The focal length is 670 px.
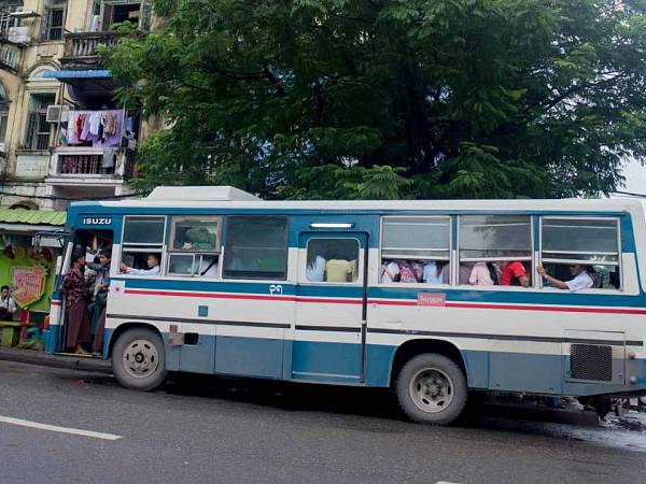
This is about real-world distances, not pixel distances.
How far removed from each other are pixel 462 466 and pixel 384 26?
726 centimetres

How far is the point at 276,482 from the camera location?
535 centimetres

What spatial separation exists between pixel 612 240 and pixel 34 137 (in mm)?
19378

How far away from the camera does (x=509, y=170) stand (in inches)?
440

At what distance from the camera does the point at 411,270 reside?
914cm

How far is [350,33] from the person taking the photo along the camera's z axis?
11.8 m

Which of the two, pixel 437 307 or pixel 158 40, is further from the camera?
pixel 158 40

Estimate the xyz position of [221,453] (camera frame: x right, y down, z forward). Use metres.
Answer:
(-0.95, 1.98, 6.23)

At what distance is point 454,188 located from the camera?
10978 millimetres

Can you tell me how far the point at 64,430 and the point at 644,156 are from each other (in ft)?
36.6

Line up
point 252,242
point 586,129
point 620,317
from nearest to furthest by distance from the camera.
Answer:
point 620,317 < point 252,242 < point 586,129

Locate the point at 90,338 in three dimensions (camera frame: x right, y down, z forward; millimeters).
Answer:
(-3858, 1602, 10996)

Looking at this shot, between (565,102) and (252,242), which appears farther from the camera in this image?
(565,102)

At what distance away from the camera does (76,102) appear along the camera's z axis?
21.1 meters

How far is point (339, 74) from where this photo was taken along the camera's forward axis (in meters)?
12.3

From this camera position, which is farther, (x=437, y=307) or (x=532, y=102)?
(x=532, y=102)

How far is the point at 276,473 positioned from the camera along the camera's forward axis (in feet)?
18.4

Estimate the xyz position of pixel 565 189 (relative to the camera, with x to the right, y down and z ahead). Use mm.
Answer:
(4338, -934, 12084)

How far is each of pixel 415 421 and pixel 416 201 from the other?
2938mm

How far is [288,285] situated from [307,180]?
9.69ft

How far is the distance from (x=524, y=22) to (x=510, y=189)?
9.20ft

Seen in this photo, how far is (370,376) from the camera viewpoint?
9016 millimetres

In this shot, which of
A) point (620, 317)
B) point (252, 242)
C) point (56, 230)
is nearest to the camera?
point (620, 317)
